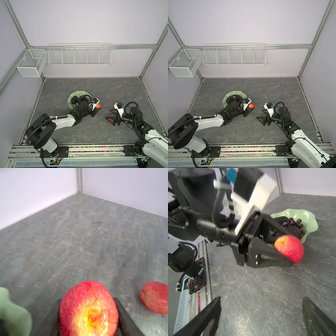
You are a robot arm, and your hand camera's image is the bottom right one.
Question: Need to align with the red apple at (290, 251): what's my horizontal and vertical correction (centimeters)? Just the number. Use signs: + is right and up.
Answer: [5.3, 1.3]

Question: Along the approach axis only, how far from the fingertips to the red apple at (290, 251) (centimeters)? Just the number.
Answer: 7.8

